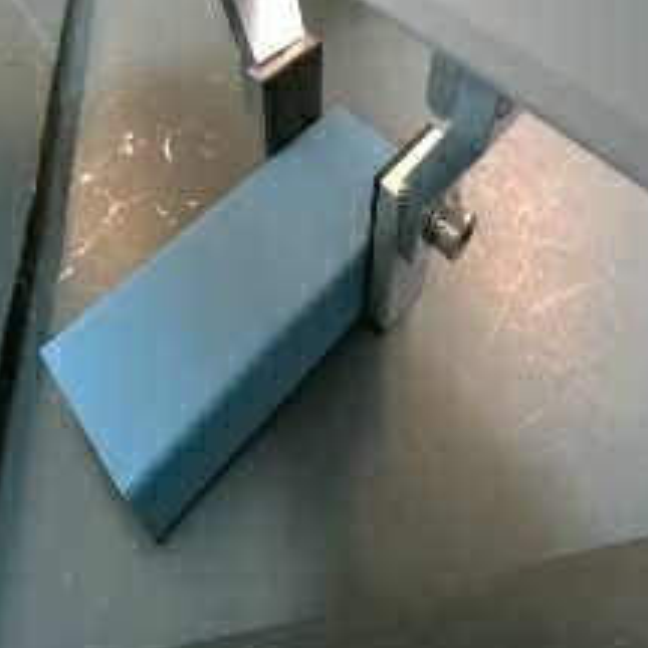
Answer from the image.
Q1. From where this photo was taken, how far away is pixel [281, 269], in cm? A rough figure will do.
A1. About 13 cm.

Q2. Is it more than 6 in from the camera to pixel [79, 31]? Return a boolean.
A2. True

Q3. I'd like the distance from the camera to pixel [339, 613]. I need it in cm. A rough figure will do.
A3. About 10 cm.

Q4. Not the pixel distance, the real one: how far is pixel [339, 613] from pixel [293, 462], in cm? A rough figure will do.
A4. About 3 cm.

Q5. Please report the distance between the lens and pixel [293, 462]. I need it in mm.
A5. About 119 mm.

